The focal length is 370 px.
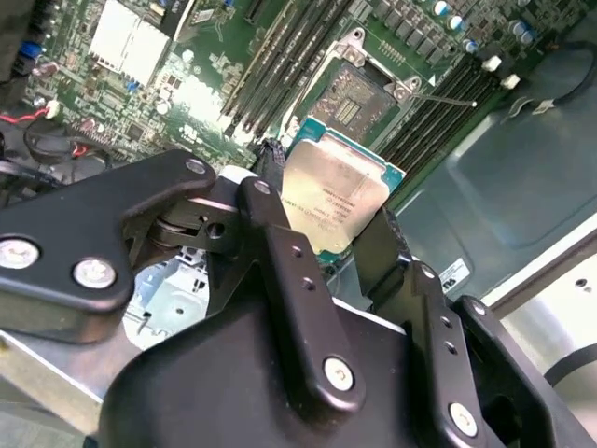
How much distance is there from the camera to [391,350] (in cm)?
8.7

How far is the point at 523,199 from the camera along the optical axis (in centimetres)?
21.9

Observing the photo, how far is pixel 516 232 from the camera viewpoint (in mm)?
210

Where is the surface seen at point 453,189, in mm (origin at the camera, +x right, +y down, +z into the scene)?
(120, -24, 282)

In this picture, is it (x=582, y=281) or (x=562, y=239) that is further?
(x=582, y=281)

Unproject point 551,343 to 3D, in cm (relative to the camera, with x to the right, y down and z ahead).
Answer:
(23.3, 11.2, 33.5)

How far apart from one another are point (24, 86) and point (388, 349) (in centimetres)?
33.3

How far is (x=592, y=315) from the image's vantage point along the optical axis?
34.1 cm

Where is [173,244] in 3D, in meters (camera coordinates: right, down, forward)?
(-0.035, 0.006, 0.104)

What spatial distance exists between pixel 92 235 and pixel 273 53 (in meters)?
0.233

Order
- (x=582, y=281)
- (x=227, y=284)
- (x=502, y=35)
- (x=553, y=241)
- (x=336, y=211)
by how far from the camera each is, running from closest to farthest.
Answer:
(x=227, y=284) < (x=336, y=211) < (x=553, y=241) < (x=502, y=35) < (x=582, y=281)

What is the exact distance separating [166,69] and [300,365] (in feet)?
0.899

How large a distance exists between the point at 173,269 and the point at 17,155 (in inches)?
6.42

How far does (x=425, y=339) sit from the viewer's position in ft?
0.286

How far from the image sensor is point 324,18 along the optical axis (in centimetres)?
25.6

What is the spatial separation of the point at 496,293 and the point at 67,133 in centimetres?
33.2

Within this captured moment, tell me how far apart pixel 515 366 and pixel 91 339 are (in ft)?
0.328

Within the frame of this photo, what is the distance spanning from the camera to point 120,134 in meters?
0.305

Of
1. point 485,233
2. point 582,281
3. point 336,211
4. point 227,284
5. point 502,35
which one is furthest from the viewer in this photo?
point 582,281

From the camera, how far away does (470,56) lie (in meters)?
0.266

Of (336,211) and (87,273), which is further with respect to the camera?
(336,211)

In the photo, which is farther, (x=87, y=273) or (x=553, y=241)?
(x=553, y=241)

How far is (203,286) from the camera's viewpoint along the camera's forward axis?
28.4 centimetres
